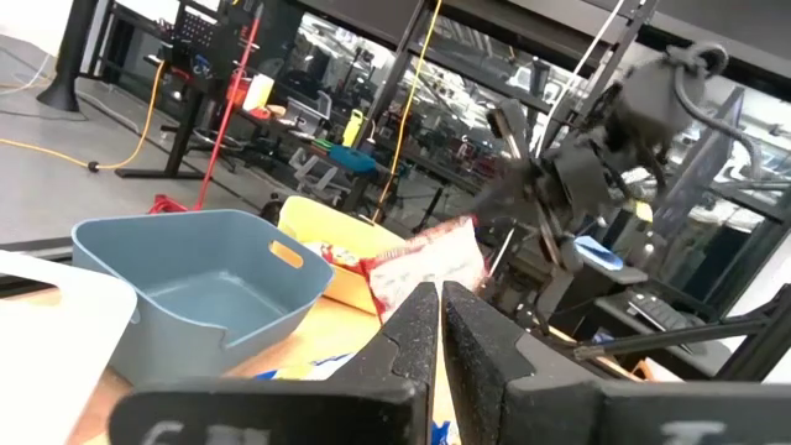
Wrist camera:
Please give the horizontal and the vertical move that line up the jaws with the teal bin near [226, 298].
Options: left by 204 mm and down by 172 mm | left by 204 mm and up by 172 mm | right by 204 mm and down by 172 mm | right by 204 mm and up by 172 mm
left by 204 mm and down by 172 mm

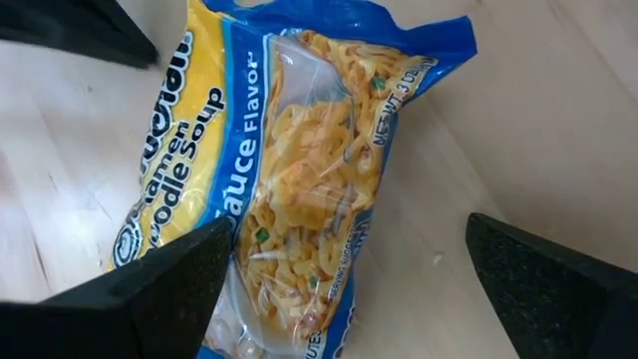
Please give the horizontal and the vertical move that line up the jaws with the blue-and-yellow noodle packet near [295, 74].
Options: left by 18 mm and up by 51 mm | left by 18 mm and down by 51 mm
left by 18 mm and up by 51 mm

